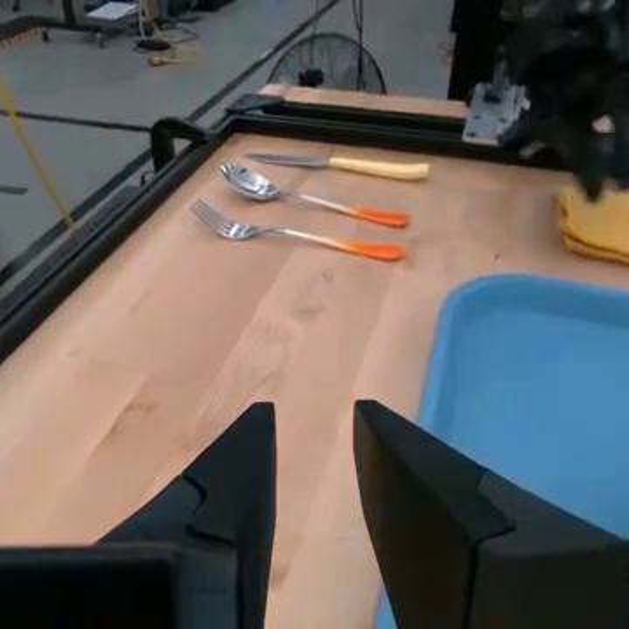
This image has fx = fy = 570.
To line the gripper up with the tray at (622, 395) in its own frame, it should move 0.234 meters to the right and 0.120 meters down.
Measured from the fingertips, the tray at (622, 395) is 0.355 meters away.
